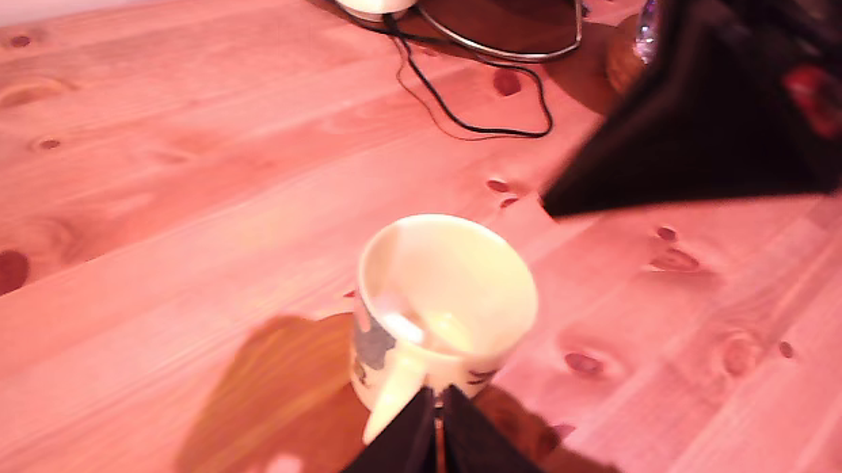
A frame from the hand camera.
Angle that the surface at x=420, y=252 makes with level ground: 84°
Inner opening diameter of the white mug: 7.7 cm
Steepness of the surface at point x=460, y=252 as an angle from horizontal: 83°
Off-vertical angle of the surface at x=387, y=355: 1°
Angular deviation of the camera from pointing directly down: 44°
